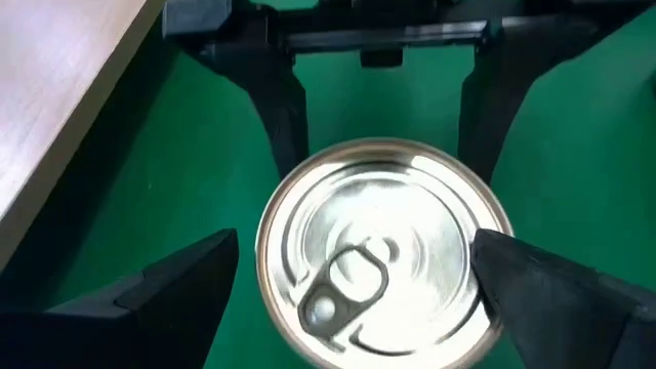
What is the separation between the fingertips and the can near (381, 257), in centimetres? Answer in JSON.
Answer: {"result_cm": 0.8}
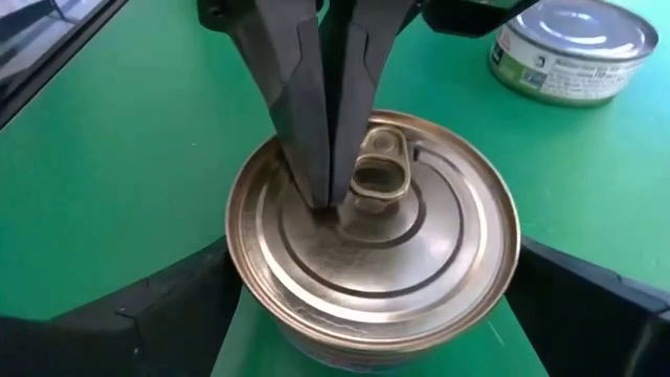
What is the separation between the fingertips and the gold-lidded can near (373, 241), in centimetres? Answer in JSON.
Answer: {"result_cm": 1.7}
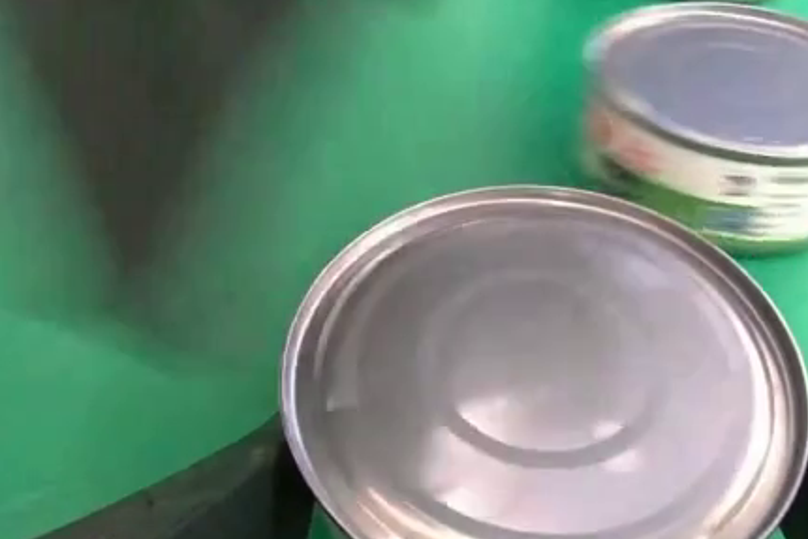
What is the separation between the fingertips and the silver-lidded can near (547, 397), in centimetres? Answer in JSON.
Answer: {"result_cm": 1.6}
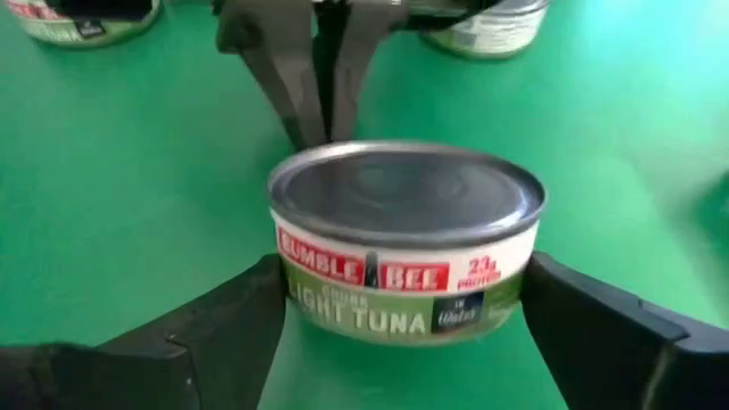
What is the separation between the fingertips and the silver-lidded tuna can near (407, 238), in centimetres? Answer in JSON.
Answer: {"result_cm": 2.9}
